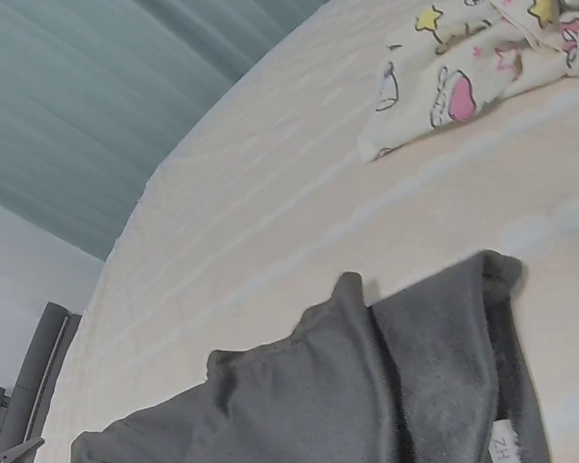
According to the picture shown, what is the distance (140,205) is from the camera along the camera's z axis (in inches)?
49.40

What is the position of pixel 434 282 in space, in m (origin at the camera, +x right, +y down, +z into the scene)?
(0.060, 0.020, 0.136)

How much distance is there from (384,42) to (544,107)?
292 mm

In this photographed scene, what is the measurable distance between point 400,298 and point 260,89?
73.9 centimetres

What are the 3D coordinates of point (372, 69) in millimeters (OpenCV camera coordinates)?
(87, -184, 383)

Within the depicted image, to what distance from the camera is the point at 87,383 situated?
59.9 cm

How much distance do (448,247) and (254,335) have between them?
0.153m

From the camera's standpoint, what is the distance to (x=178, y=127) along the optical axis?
1740 millimetres

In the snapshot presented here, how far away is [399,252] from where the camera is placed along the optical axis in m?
0.189

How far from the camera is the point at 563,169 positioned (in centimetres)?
14.3

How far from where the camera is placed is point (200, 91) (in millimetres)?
1596

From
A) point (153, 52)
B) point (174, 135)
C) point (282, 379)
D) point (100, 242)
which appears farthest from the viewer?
point (100, 242)

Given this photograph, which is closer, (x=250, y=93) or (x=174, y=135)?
(x=250, y=93)

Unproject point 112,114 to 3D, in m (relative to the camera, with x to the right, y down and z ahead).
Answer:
(-0.880, -0.620, 1.710)

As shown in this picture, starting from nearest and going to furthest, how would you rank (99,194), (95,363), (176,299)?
(176,299)
(95,363)
(99,194)

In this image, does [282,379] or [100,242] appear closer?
[282,379]

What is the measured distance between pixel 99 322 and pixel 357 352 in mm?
816

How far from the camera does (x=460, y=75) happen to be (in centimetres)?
20.4

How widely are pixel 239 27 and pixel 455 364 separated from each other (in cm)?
157.1

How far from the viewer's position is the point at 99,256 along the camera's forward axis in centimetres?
248.7

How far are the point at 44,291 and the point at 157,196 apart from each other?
1.723 meters

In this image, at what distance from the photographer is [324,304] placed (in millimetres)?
182

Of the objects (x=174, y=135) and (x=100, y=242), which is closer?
(x=174, y=135)
